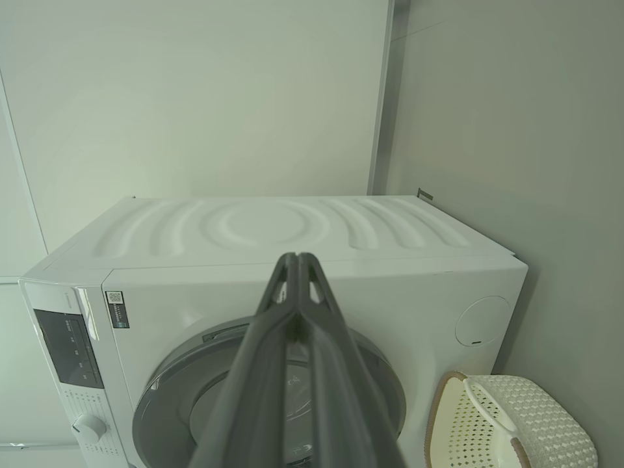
Input: If you measured straight from the spot at pixel [221, 83] to the dial at [88, 429] with a ruler, what would you get? A rough figure will do.
Output: 0.94 m
Input: Tell me the distance from the viewpoint to the spot at pixel [255, 165]. A rough figure will do.
Output: 1.07 m
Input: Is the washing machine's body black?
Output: No, it's white.
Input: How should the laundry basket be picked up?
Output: Grip it by its rim or handle.
Input: distance from camera to the spot at pixel [29, 390]? A rough figure will do.
Output: 1.10 m
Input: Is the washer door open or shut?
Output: It looks shut.
